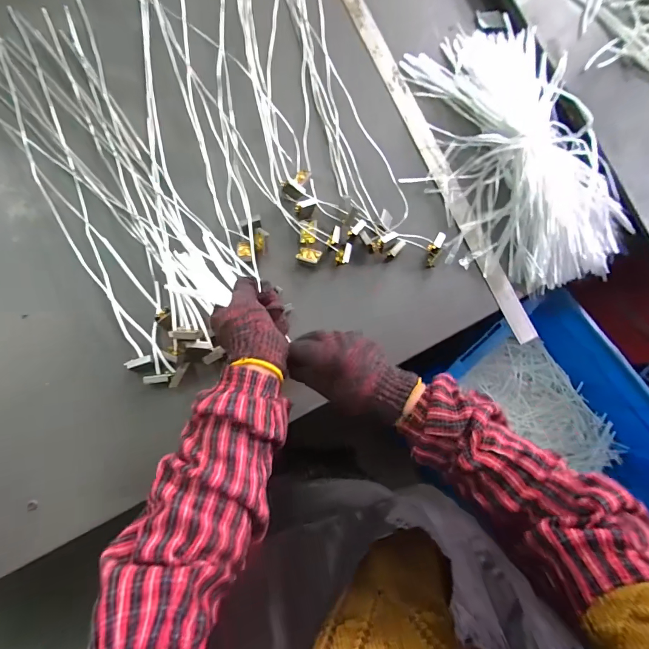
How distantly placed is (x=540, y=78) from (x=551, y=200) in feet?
0.869

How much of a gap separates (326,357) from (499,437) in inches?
7.24

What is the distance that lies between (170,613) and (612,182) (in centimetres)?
86.3

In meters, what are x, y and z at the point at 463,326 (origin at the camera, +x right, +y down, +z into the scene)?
(0.229, 0.002, 0.588)

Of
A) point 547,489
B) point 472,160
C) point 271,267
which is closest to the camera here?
point 547,489

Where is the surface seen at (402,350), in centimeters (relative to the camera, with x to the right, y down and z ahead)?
(12.5, 4.1, 57.5)

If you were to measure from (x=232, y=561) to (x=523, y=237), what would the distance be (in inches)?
24.23

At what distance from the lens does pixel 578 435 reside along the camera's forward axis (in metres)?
0.881

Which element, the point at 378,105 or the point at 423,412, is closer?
the point at 423,412

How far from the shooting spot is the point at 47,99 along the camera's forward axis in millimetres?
573

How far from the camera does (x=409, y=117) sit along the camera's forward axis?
2.144 feet

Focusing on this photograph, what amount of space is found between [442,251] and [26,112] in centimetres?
69.6

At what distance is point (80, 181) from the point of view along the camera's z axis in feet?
1.810

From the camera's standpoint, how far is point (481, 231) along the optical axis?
623mm

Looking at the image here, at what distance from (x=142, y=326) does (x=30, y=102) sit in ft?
1.356

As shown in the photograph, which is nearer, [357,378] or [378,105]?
[357,378]

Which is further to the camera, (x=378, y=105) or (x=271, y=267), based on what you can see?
(x=378, y=105)

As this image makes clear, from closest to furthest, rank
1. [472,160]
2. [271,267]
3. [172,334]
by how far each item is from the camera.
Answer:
1. [172,334]
2. [271,267]
3. [472,160]

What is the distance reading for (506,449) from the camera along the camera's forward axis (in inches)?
13.25

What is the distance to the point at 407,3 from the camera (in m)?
0.727

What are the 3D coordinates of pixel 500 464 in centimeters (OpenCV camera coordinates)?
(16.0, 12.8, 32.8)

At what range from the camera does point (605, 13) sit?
687 mm

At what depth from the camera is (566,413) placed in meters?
0.888
